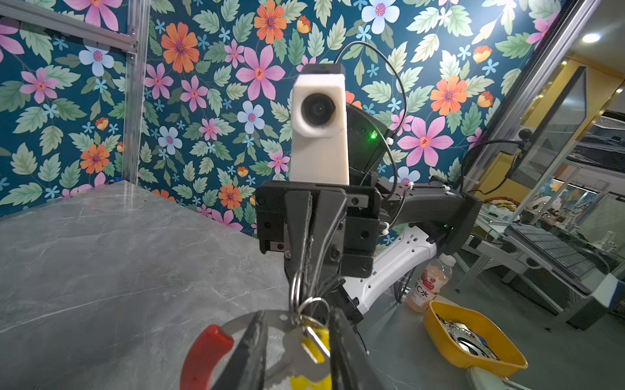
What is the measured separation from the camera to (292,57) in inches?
23.46

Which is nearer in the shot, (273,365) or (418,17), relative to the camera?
(273,365)

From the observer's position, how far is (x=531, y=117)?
0.538m

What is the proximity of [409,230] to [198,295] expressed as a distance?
0.472 meters

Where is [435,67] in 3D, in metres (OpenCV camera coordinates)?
(0.343, -0.307, 0.549)

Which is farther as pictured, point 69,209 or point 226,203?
point 226,203

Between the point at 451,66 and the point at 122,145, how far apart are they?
39.31 inches

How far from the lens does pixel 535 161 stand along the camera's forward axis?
0.500 meters

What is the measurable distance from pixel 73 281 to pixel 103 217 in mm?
202

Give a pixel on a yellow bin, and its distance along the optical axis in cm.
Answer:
(474,337), 65.7 cm

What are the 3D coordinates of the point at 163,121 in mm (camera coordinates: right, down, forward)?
(-446, -235, 717)

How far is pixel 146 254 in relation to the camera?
0.531 m

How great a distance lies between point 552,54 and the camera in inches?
19.23

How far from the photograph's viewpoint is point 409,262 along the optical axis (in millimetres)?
417

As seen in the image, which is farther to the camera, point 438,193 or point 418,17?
point 418,17

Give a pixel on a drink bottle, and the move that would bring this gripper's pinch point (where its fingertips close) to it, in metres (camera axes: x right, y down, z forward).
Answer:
[427, 283], offset (0.390, 0.196, 0.570)

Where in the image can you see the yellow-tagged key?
(304,351)

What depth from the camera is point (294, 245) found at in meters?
0.128

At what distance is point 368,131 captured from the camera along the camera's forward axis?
0.225 m

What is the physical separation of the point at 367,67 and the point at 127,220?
2.471 ft
